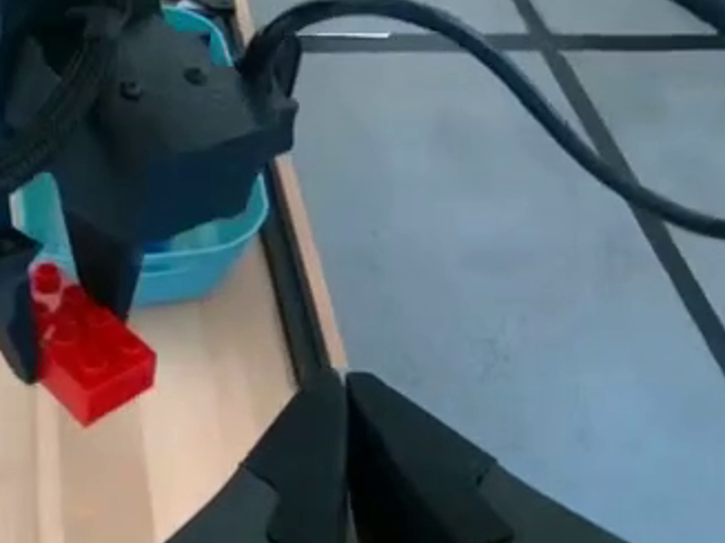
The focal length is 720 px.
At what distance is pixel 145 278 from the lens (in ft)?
1.382

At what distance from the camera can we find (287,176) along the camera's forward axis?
0.535 m

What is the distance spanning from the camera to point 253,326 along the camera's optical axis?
47.3 cm

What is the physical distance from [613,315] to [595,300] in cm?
4.9

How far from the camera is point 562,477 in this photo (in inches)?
54.27

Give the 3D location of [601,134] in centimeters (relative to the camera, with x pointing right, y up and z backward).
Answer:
(60.8, 35.2, -194.6)

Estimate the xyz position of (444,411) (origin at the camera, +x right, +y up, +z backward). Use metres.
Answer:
(0.150, -0.265, -1.384)

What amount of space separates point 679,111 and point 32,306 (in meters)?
2.135

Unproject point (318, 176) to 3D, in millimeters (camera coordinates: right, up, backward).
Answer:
(-103, 212, -1616)

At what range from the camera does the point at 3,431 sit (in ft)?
1.278

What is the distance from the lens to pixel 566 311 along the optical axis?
5.235 feet

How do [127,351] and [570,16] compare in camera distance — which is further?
[570,16]

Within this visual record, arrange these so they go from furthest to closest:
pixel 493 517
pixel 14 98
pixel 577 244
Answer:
1. pixel 577 244
2. pixel 14 98
3. pixel 493 517

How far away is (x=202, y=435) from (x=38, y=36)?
28.5cm

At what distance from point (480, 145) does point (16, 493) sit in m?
1.561

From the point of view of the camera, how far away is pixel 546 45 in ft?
6.874

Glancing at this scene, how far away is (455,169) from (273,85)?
1558 millimetres

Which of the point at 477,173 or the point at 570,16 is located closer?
the point at 477,173

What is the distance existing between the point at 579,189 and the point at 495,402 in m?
0.649

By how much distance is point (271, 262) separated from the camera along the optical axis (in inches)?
19.64

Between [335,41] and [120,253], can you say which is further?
[335,41]

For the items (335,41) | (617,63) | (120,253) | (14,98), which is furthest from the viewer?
(617,63)

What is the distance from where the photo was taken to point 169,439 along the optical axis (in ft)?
1.367
